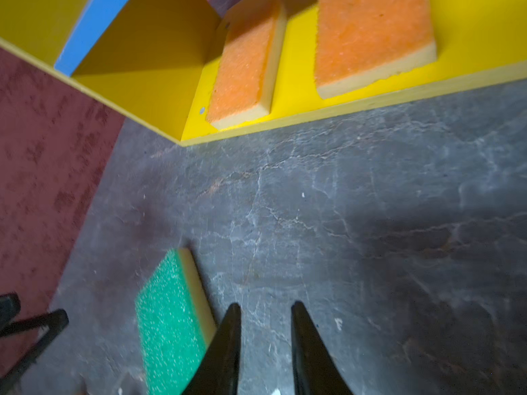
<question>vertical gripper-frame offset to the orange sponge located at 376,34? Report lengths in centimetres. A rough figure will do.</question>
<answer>up: 10 cm</answer>
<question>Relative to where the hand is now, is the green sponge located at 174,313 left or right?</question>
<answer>left</answer>
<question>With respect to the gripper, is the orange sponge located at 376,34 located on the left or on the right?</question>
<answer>right</answer>
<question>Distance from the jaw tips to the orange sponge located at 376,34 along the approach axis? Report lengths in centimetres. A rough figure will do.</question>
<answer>10 cm</answer>
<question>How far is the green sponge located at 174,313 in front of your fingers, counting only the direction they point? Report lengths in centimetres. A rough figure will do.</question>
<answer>7 cm</answer>
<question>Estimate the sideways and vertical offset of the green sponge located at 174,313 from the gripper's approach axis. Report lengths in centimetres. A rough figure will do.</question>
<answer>left: 7 cm, down: 9 cm</answer>
